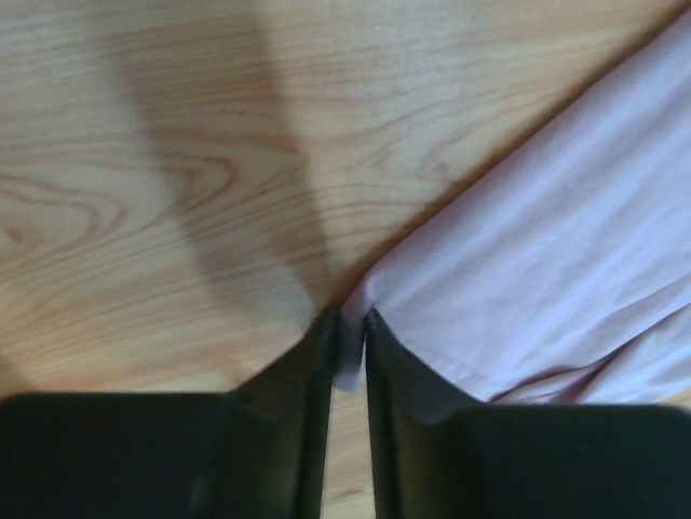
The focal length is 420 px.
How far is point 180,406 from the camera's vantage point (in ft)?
0.109

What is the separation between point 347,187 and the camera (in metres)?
0.115

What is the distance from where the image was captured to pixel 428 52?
0.309ft

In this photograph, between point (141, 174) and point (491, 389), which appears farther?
point (491, 389)

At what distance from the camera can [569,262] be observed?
151 millimetres

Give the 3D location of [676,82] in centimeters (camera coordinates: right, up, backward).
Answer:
(8.4, 4.7, -10.8)

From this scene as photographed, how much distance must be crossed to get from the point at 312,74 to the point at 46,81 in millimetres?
53

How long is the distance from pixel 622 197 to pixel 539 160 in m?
0.039

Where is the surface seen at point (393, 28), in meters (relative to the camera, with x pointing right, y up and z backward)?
(0.009, 0.050, -0.089)

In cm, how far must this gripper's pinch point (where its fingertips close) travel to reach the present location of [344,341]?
1.0

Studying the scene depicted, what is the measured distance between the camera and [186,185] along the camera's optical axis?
10.5 centimetres

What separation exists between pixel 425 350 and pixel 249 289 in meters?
0.077

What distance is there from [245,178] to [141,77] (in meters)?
0.032

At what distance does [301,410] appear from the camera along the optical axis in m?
0.067

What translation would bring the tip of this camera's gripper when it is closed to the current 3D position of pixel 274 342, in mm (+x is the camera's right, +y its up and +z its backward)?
(-28, -9, -8)

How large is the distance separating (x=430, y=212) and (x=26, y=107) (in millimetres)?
101

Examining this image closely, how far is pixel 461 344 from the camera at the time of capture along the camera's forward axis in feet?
0.568

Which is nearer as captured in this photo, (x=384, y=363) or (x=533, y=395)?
(x=384, y=363)

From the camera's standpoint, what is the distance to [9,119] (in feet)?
0.283

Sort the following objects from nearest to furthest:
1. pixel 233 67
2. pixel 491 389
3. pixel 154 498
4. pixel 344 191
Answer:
pixel 154 498, pixel 233 67, pixel 344 191, pixel 491 389

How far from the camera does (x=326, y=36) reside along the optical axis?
88mm

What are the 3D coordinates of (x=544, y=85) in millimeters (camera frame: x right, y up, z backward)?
(49, 45, -106)

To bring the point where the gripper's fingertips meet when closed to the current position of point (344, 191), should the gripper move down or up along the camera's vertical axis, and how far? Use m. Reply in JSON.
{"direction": "up", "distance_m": 0.040}

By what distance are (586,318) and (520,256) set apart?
2.45 inches

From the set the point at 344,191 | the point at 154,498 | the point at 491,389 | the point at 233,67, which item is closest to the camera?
the point at 154,498

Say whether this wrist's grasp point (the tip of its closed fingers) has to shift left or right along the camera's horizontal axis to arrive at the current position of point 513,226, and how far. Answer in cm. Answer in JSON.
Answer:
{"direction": "right", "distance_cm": 5.2}
